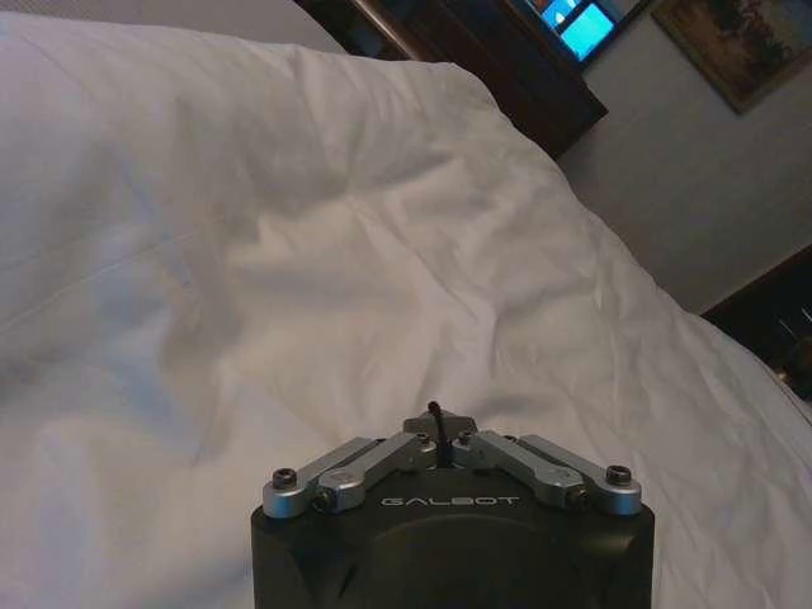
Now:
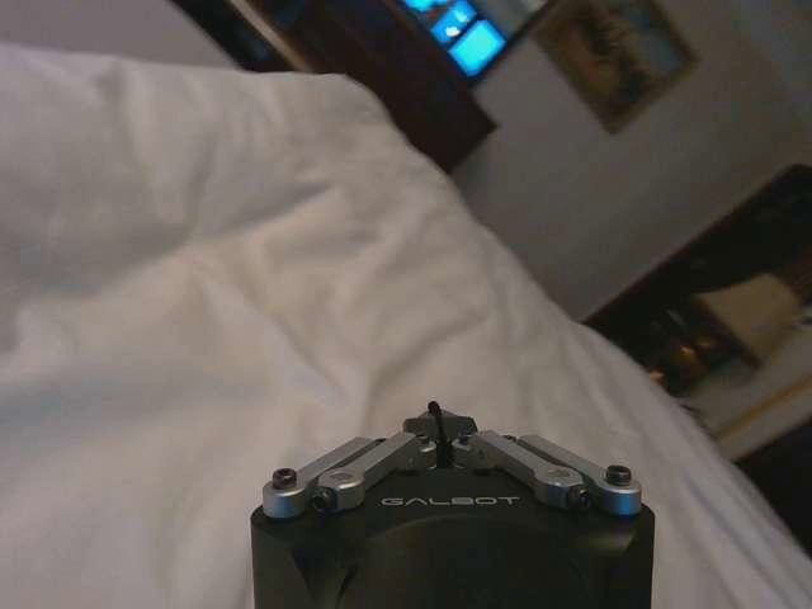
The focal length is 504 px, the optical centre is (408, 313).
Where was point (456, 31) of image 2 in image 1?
[566, 15]
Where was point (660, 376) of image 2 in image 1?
[784, 376]
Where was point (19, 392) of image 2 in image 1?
[264, 271]
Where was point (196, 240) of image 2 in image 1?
[352, 191]
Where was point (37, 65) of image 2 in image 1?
[253, 50]
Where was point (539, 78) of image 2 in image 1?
[656, 58]
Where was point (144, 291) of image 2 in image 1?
[324, 221]
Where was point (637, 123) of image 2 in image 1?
[769, 102]
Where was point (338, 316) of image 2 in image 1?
[463, 264]
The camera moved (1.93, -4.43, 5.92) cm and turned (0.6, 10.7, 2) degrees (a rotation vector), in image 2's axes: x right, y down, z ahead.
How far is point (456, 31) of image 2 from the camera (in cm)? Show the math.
Match in image 1: (566, 15)
Lens distortion: small
Corrected for the turn = (566, 15) rotated by (-0.6, -10.7, -2) degrees = (457, 30)
Parallax in x = 457 - 456 = 1 px, too small to triangulate
Depth by eye ≈ 290.6 cm
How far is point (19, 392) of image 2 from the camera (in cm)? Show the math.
Match in image 1: (264, 271)
Lens distortion: small
Corrected for the turn = (264, 271) rotated by (-0.6, -10.7, -2) degrees = (154, 280)
Parallax in x = 154 - 19 = 135 px
Pixels from centre = 154 - 408 = -254 px
Depth = (focal length · move right - pixels from centre · move ahead) / parallax = (504 · 1.93 - (-254) · 5.92) / 135 = (972.72 - (-1503.68)) / 135 = 2476.4 / 135 = 18.3 cm
